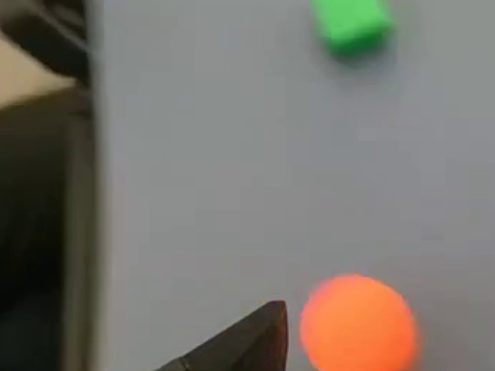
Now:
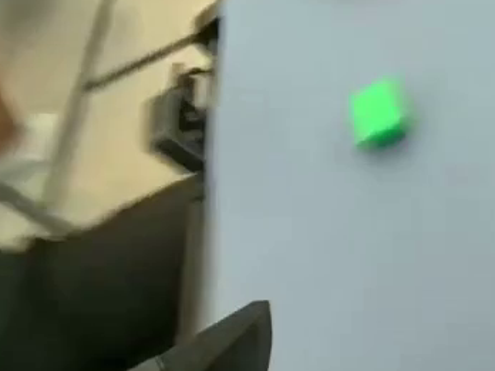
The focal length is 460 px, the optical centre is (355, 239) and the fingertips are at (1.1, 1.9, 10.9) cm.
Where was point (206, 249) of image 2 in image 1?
[100, 184]
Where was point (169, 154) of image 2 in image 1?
[24, 47]
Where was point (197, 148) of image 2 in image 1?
[76, 34]
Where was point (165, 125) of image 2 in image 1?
out of view
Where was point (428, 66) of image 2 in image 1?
out of view
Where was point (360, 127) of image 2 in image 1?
[331, 21]
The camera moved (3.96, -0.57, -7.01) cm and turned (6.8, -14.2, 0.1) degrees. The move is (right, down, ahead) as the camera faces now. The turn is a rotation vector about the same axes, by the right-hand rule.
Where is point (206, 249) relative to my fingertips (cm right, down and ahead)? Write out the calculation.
In image 1: (100, 184)
Lens distortion: small
Without the rotation = (100, 184) rotated by (-6.8, 14.2, -0.1) degrees = (235, 242)
Parallax in x = 235 - 206 = 29 px
Pixels from centre = 235 - 355 = -120 px
Depth = (focal length * move right - pixels from centre * move ahead) / parallax = (460 * 3.96 - (-120) * (-7.01)) / 29 = (1821.6 - 841.2) / 29 = 980.4 / 29 = 33.8 cm
Right of the camera = (x - centre x) * depth / focal length = (206 - 355) * 33.8 / 460 = -10.9 cm
Down from the camera = (y - centre y) * depth / focal length = (249 - 239) * 33.8 / 460 = 0.7 cm
Offset = (right, down, depth) - fingertips = (-10.9, 0.7, 33.8) - (1.1, 1.9, 10.9) = (-12.0, -1.2, 22.9) cm
Between the fingers? no
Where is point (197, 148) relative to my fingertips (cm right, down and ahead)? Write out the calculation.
In image 1: (76, 34)
Lens distortion: small
Without the rotation = (76, 34) rotated by (-6.8, 14.2, -0.1) degrees = (222, 114)
Parallax in y = 114 - 148 = -34 px
Pixels from centre = 114 - 239 = -125 px
Depth = (focal length * move down - pixels from centre * move ahead) / parallax = (460 * (-0.57) - (-125) * (-7.01)) / (-34) = (-262.2 - 876.25) / (-34) = -1138.45 / (-34) = 33.5 cm
Right of the camera = (x - centre x) * depth / focal length = (197 - 355) * 33.5 / 460 = -11.5 cm
Down from the camera = (y - centre y) * depth / focal length = (148 - 239) * 33.5 / 460 = -6.6 cm
Offset = (right, down, depth) - fingertips = (-11.5, -6.6, 33.5) - (1.1, 1.9, 10.9) = (-12.6, -8.5, 22.6) cm
Between the fingers? no
